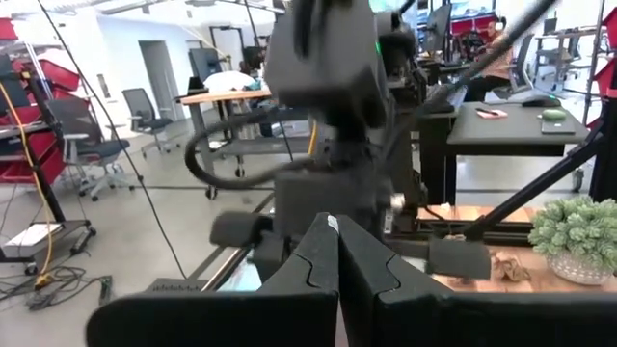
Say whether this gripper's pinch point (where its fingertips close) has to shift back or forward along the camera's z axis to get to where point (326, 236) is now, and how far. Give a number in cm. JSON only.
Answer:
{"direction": "back", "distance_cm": 2.5}

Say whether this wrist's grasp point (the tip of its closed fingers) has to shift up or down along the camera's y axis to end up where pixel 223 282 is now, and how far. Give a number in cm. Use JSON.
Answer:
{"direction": "down", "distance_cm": 20.6}

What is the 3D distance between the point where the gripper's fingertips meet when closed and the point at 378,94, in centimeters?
10.3

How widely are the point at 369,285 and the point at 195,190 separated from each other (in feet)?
11.899

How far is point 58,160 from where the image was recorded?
3.335 metres

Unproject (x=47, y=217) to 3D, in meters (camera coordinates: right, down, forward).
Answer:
(-2.337, 0.359, 2.742)

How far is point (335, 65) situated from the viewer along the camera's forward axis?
0.165 metres

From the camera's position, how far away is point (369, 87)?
17.1cm

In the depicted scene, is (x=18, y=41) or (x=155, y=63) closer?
(x=18, y=41)

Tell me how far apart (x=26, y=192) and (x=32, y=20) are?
1966mm

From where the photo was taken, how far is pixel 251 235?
21.9 centimetres

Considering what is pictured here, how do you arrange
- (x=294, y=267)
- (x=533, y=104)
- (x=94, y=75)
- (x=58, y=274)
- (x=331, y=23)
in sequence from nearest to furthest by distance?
1. (x=294, y=267)
2. (x=331, y=23)
3. (x=533, y=104)
4. (x=58, y=274)
5. (x=94, y=75)

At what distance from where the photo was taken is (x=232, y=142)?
11.973 ft

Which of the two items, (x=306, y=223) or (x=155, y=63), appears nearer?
(x=306, y=223)

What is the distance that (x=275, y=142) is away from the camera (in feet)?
11.340

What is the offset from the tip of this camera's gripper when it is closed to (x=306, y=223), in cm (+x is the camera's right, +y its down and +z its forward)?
(-1.3, 0.7, 6.6)

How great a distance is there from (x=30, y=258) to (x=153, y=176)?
1817mm

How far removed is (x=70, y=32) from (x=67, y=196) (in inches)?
100.99

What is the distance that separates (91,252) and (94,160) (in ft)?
4.430

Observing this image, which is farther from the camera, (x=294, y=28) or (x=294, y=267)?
(x=294, y=28)

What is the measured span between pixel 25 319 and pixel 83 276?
384 mm

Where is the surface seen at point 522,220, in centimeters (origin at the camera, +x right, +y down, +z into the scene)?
(49.5, 10.2, 72.7)

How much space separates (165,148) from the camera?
5058 millimetres

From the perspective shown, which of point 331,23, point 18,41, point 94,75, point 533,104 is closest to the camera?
point 331,23

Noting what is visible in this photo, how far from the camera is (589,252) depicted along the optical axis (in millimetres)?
499

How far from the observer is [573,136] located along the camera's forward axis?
81.0cm

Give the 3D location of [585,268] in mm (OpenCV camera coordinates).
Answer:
(460, 153, 518)
